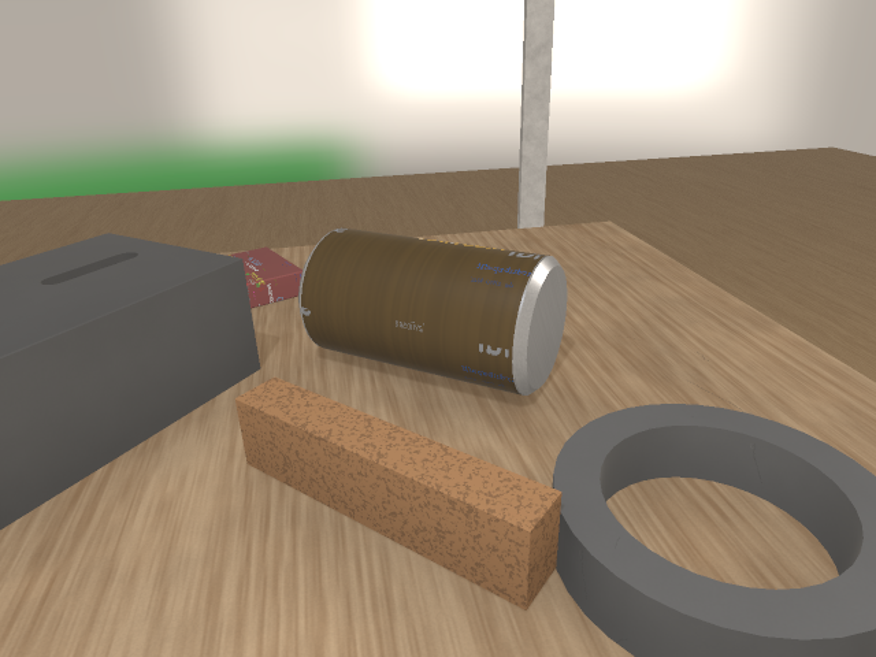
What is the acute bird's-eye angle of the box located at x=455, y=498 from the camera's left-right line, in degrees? 35 degrees
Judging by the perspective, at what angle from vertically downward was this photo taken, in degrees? 65 degrees
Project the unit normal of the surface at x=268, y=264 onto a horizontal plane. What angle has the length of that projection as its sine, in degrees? 0 degrees
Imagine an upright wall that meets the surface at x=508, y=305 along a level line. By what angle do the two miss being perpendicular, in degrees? 53 degrees
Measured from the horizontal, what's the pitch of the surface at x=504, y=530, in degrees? 90 degrees
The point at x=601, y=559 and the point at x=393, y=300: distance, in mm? 152 millimeters
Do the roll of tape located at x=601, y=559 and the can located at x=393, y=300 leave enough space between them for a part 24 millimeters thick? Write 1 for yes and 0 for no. 1
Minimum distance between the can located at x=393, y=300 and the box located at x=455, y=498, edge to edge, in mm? 55 millimeters
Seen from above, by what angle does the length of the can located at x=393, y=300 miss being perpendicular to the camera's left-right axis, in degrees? 62 degrees
